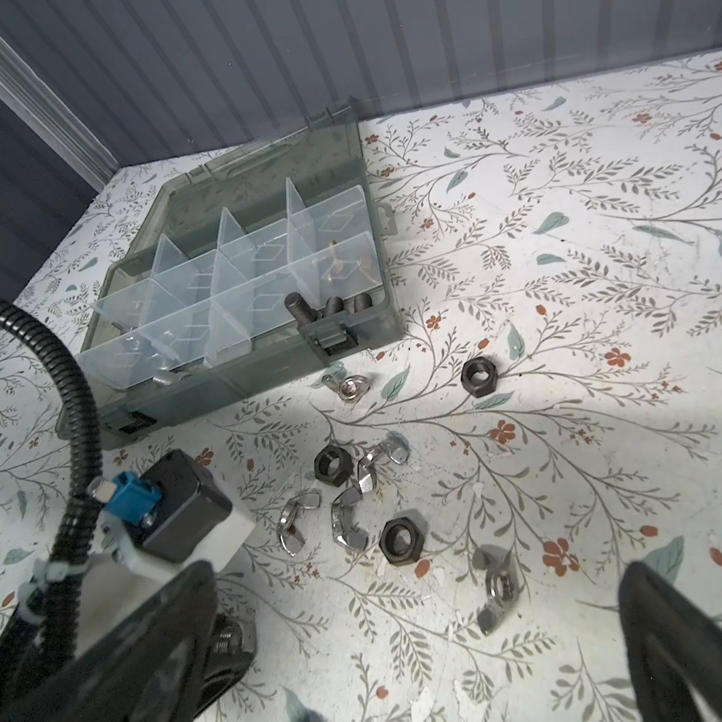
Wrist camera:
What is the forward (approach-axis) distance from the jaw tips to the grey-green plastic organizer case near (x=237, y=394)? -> 0.229 m
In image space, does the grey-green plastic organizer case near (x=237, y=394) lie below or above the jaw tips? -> above
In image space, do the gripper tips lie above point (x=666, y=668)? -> yes
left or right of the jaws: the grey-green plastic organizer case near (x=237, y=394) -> left
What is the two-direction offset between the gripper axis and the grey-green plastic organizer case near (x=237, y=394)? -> left 0.157 m, down 0.095 m
